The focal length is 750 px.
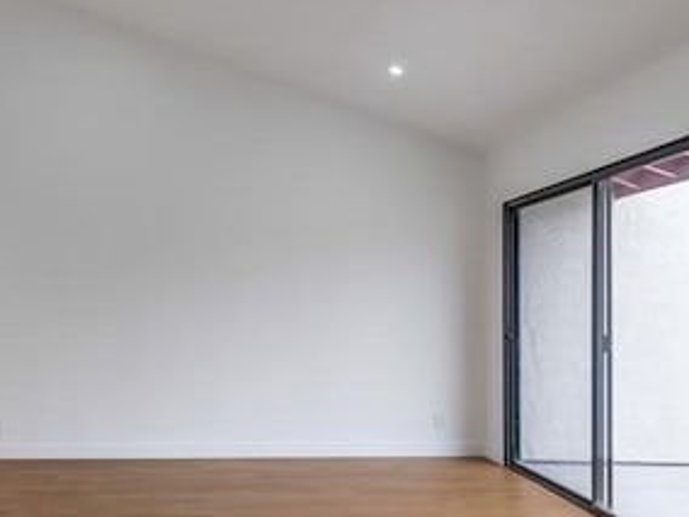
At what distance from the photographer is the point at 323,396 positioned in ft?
20.2

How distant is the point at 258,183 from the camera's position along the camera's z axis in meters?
6.19

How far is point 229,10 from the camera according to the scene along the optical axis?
5.06 metres

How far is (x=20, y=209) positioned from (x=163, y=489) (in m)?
2.59

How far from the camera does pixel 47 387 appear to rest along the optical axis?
5.73 metres

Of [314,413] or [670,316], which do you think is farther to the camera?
[314,413]

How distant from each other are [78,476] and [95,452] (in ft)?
2.08

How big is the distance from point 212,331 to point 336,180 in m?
1.59

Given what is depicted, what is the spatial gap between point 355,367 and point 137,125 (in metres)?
2.67

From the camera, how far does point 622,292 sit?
16.1 feet

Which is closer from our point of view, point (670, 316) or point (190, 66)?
point (670, 316)

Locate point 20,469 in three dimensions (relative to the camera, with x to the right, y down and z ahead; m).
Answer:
(-2.47, 1.62, 5.31)

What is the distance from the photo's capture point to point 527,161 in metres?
5.74

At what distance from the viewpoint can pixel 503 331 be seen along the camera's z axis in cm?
616

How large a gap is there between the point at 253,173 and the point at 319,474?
245 centimetres

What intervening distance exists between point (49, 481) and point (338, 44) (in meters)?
3.60

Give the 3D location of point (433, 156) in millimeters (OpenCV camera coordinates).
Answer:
(668, -816, 6481)

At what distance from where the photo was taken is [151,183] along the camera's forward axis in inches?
237

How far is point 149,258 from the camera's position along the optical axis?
597 cm

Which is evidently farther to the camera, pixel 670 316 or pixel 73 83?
pixel 73 83

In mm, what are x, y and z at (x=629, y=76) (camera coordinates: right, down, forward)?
(1453, -946, 4455)
